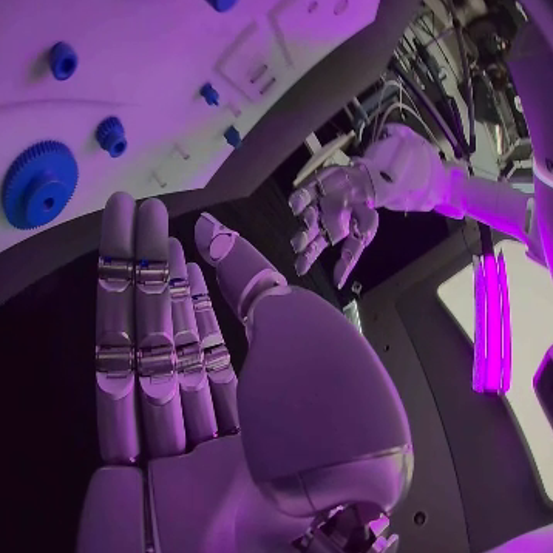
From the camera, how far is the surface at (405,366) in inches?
68.0 inches.
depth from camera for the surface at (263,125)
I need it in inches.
14.0 inches.
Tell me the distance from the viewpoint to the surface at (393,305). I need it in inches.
96.3 inches.
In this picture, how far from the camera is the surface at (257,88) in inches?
8.8 inches.
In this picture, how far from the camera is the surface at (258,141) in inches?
16.0 inches.
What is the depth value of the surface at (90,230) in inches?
7.4 inches.
